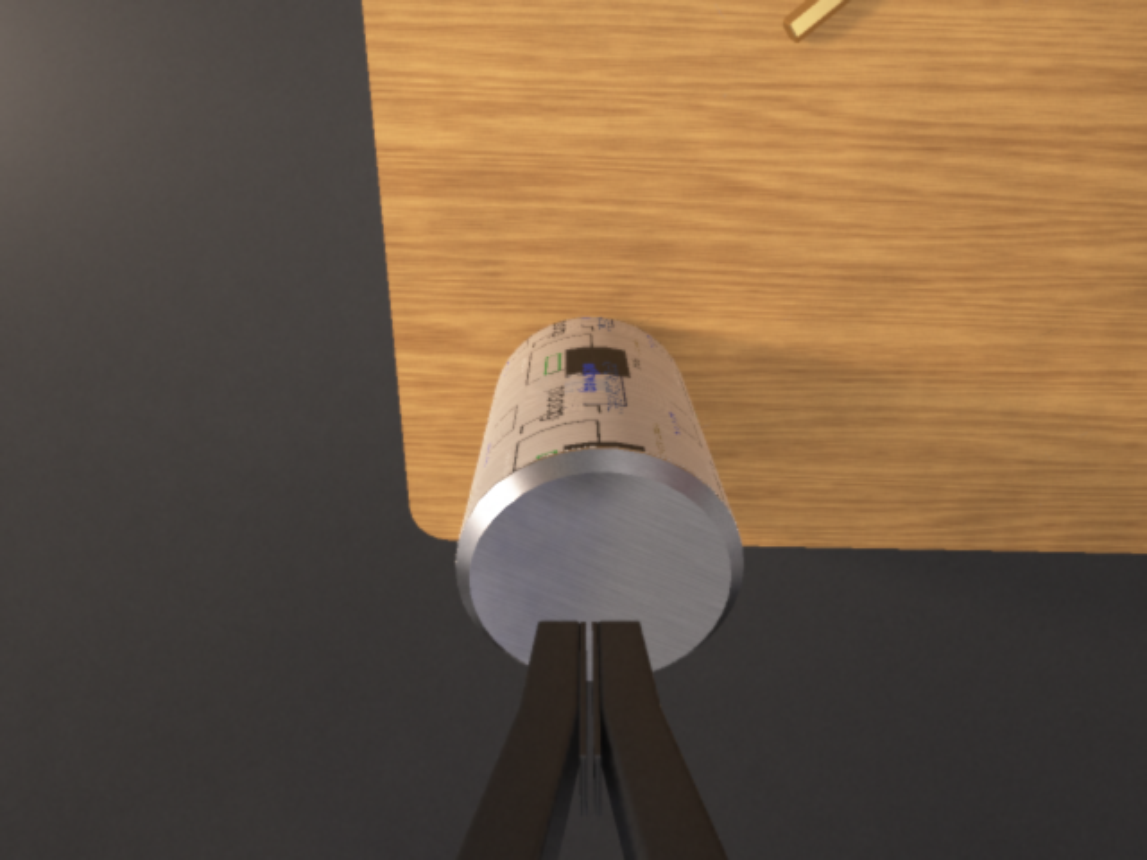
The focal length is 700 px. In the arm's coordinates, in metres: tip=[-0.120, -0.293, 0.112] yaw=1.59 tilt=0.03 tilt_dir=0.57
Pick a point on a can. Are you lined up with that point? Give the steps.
Can: pixel (597, 498)
Going straight down, the gripper lands at: (585, 539)
Gap right in the image ~ 0.003 m
Gap up in the image ~ 0.012 m
Image right, in the arm's axes = (cos(yaw), sin(yaw)) = (cos(1.59), sin(1.59)) = (-0.019, 1.000)
Image up, in the arm's axes = (-sin(yaw), cos(yaw)) = (-1.000, -0.019)
Move = gap right * image right + gap up * image up = 0.003 * (-0.019, 1.000) + 0.012 * (-1.000, -0.019) = (-0.012, 0.003) m
New position = tip + move = (-0.120, -0.293) + (-0.012, 0.003) = (-0.132, -0.290) m
Length of the move = sqrt((-0.012)**2 + 0.003**2) = 0.012 m
Lined up (within 0.02 m)? 0.012 < 0.02, so yes
